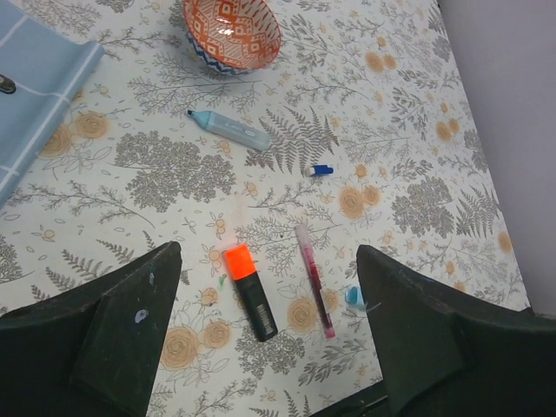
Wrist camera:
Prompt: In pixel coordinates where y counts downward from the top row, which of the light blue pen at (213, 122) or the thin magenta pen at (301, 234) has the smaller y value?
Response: the light blue pen

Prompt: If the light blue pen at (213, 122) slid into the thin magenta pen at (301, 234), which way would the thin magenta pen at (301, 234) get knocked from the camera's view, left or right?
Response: right

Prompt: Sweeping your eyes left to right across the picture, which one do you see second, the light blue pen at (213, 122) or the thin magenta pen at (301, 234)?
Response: the thin magenta pen

